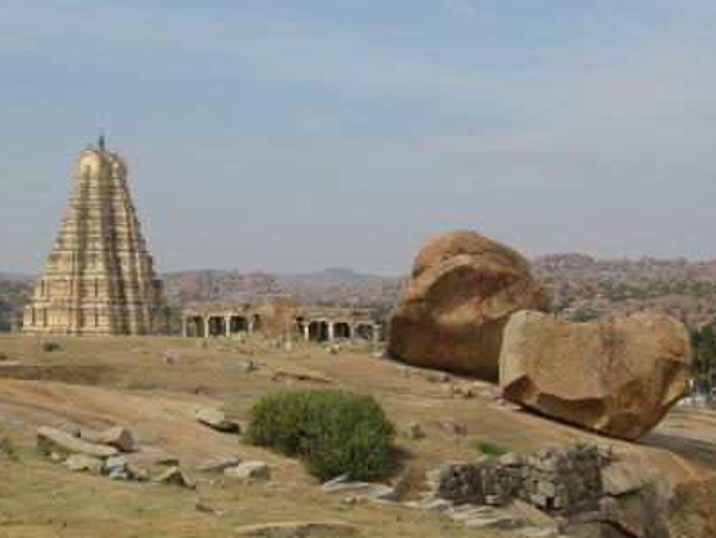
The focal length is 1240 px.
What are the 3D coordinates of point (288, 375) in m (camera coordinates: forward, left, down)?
(37.32, 2.11, 3.22)

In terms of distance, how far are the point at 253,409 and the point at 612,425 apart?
860cm

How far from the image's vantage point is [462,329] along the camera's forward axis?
38555mm

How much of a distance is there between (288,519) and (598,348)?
13.5m

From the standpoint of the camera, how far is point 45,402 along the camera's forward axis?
86.9ft

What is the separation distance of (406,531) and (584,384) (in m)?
12.9

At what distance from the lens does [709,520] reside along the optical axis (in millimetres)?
27026

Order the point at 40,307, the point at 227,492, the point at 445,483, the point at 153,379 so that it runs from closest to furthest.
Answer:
the point at 227,492
the point at 445,483
the point at 153,379
the point at 40,307

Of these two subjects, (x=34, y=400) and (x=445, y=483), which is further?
(x=34, y=400)

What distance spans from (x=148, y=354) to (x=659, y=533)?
20.0 meters

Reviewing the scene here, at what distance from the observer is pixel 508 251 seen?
40.7 m

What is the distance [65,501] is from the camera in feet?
53.9

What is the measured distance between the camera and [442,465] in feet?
80.4

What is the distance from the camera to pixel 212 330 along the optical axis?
74.1 metres

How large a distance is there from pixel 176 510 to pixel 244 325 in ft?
186

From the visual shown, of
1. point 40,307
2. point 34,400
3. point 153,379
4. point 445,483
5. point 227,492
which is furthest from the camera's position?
point 40,307

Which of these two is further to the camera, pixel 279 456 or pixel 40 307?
pixel 40 307

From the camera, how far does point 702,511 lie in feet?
89.1

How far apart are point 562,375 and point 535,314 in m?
1.54

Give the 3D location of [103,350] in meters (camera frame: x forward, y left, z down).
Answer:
(40.16, 8.25, 2.65)

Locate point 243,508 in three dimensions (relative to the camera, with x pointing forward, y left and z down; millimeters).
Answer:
(17294, 1607, 3353)

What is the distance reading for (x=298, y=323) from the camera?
64.4m

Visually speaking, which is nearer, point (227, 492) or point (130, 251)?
point (227, 492)
